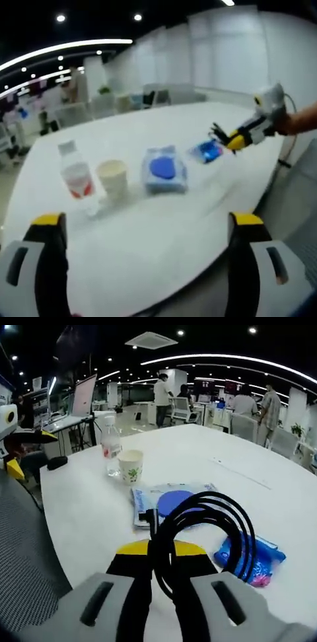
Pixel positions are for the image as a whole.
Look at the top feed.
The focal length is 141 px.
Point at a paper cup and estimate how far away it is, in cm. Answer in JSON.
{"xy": [112, 178], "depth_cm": 28.7}
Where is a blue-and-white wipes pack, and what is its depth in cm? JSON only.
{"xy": [163, 168], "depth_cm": 41.6}
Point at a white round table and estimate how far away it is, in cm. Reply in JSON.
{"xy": [149, 238], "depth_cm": 23.5}
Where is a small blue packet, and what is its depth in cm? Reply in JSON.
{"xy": [207, 150], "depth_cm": 48.1}
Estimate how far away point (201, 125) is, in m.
0.803
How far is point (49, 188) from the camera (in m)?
0.367
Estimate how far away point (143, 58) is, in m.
3.620
